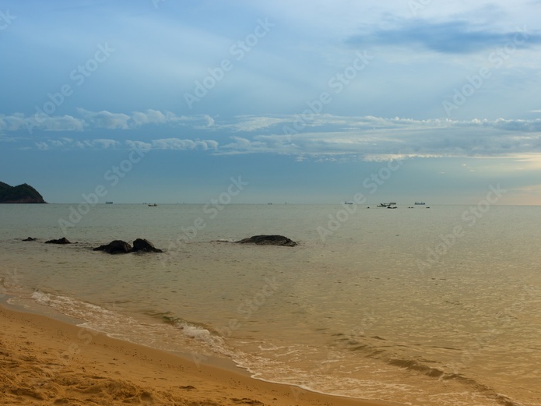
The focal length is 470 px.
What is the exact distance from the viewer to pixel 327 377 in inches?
393

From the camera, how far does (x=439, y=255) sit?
112ft

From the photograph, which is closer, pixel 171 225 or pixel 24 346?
pixel 24 346

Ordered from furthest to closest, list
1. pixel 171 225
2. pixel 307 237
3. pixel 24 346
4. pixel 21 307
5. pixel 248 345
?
pixel 171 225 > pixel 307 237 > pixel 21 307 > pixel 248 345 > pixel 24 346

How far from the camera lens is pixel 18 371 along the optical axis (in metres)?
8.18

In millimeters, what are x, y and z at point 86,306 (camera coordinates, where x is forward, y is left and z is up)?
(16989, 6712, -3786)

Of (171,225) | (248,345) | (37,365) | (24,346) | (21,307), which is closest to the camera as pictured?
(37,365)

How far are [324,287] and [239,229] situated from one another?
45.7 metres

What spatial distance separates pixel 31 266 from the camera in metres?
27.2

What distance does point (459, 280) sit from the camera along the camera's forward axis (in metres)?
23.3

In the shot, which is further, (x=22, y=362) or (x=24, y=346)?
(x=24, y=346)

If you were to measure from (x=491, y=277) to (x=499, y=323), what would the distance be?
10677mm

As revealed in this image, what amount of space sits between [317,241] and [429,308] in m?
30.8

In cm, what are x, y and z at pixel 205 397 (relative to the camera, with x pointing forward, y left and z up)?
(787, 110, -332)

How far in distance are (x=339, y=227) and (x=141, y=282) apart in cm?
5536

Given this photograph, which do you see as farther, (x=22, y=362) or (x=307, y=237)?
(x=307, y=237)

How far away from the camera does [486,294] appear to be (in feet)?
64.3

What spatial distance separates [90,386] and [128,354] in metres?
3.52

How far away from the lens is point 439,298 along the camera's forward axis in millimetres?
18541

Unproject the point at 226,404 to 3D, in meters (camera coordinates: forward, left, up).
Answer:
(7.54, 0.71, -3.30)

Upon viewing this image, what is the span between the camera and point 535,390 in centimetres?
920

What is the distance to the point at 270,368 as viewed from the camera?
34.6 feet

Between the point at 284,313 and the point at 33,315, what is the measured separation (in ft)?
27.0
